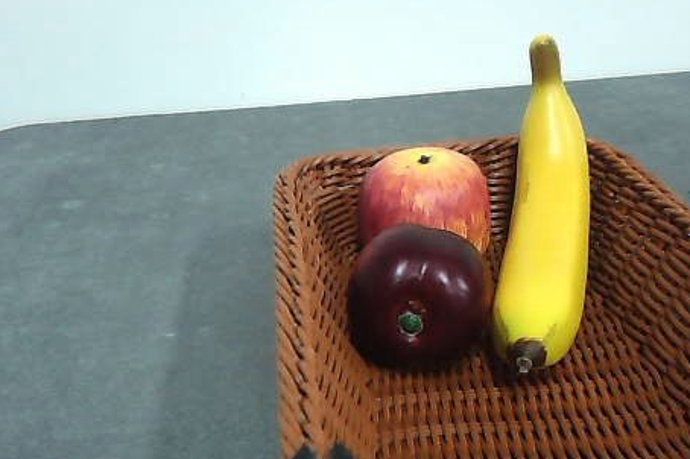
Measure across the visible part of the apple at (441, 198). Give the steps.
Actual span ~ 6.4 cm
Edges: (361, 192), (488, 202)
Span in pixels = sqrt((488 - 361)**2 + (202 - 192)**2) = 127 px
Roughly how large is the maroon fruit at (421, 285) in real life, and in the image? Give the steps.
Actual span ~ 6.3 cm
Edges: (407, 369), (431, 228)
Span in pixels = sqrt((431 - 407)**2 + (369 - 228)**2) = 143 px
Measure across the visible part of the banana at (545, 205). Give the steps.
Actual span ~ 3.7 cm
Edges: (514, 201), (589, 212)
Span in pixels = sqrt((589 - 514)**2 + (212 - 201)**2) = 76 px
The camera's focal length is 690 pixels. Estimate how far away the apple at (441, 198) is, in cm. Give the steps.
Depth = focal length * actual span / span in pixels = 690 * 6.4 / 127 = 34.8 cm
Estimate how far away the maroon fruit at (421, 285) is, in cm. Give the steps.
Depth = focal length * actual span / span in pixels = 690 * 6.3 / 143 = 30.4 cm
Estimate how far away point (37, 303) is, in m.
0.401
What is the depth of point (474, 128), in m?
0.617
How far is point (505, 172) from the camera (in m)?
0.398
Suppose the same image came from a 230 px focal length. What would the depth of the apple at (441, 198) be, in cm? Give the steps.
Depth = focal length * actual span / span in pixels = 230 * 6.4 / 127 = 11.6 cm
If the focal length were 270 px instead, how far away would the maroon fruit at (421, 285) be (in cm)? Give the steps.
Depth = focal length * actual span / span in pixels = 270 * 6.3 / 143 = 11.9 cm
